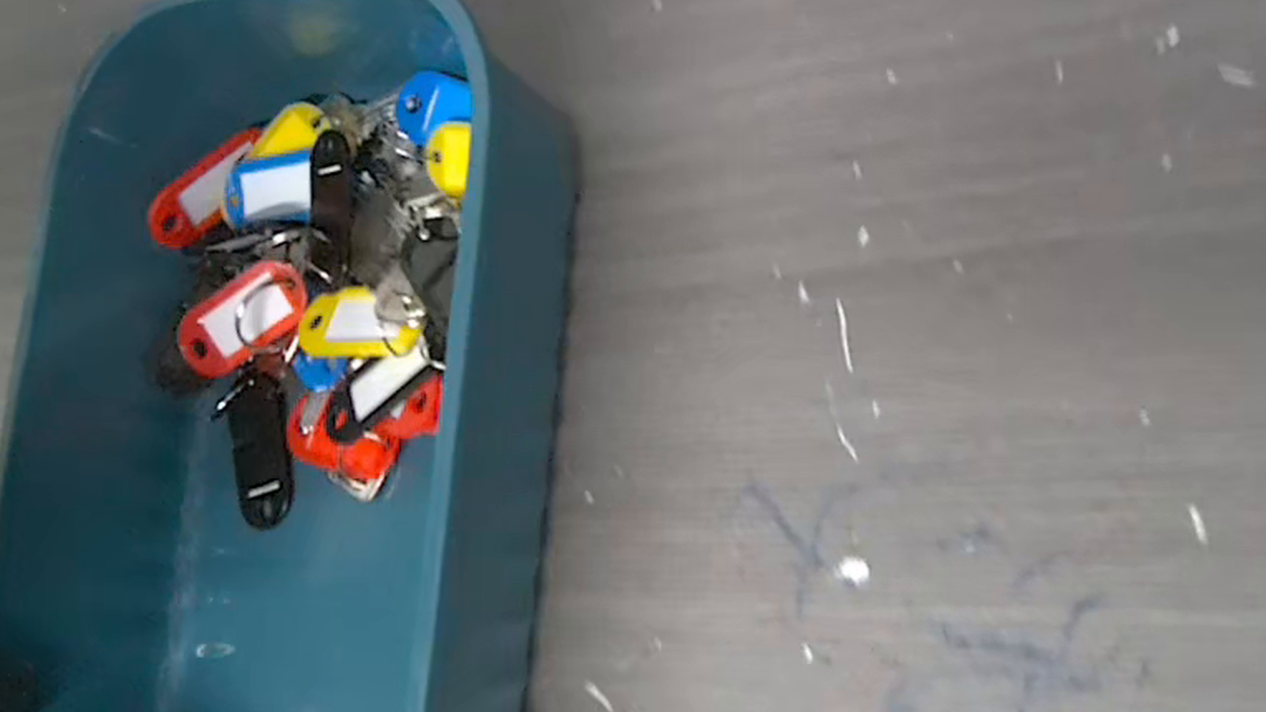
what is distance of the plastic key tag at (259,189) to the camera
34 cm
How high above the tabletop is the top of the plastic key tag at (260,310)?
4 cm
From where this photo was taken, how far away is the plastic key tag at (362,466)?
34 cm
